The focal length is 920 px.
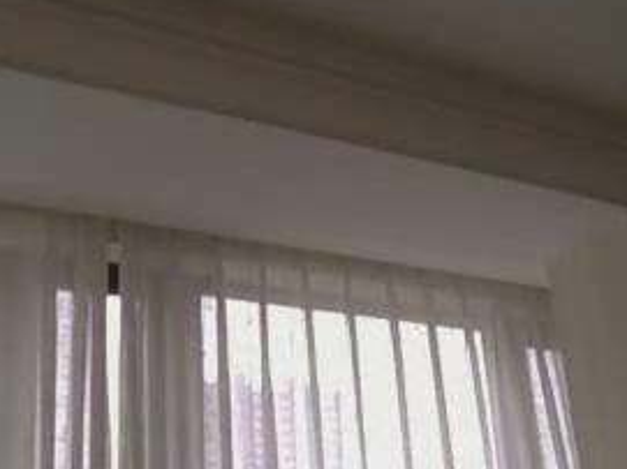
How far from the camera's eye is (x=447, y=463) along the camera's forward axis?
3100 mm

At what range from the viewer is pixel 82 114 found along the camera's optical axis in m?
2.067

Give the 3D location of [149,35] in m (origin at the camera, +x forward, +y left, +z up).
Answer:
(2.067, 0.368, 0.442)

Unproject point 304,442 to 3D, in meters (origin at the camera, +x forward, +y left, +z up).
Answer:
(2.876, 0.031, -0.666)

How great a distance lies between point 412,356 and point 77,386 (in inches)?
47.78

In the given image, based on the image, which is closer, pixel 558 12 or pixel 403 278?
pixel 558 12

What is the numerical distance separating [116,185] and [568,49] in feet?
3.998

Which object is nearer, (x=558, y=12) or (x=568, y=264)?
(x=558, y=12)

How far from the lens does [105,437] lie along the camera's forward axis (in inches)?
100.84

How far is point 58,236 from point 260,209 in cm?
63.0

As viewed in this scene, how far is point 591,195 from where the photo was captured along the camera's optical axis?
261.4 cm

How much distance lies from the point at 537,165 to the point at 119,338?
51.75 inches

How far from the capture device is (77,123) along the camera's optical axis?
2.100m

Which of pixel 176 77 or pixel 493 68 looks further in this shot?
pixel 493 68

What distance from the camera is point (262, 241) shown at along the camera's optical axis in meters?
2.833

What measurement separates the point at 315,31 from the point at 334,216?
1.982ft

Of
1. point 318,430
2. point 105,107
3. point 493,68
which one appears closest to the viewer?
point 105,107

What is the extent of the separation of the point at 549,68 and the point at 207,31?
92.8 cm

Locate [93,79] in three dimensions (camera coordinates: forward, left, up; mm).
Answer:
(1962, 470, 329)

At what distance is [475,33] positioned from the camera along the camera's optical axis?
7.545 feet

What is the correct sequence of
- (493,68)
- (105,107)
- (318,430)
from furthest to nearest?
(318,430), (493,68), (105,107)

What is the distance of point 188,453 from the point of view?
2.674 metres

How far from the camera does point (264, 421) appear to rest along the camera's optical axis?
283.7 cm
